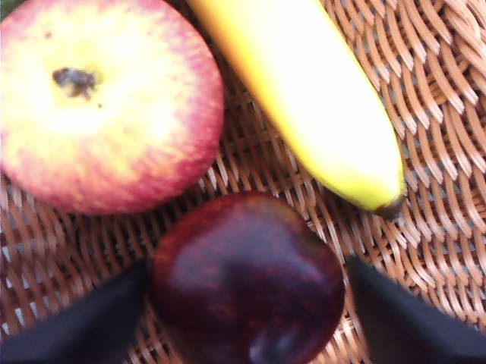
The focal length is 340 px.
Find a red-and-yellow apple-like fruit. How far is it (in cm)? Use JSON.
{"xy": [107, 102], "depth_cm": 8.6}
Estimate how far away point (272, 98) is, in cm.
11.6
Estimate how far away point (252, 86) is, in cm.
12.0
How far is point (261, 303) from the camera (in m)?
0.090
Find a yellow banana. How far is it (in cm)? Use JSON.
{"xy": [304, 91], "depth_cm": 11.1}
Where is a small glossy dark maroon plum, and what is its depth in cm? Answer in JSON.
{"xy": [247, 277], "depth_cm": 9.2}
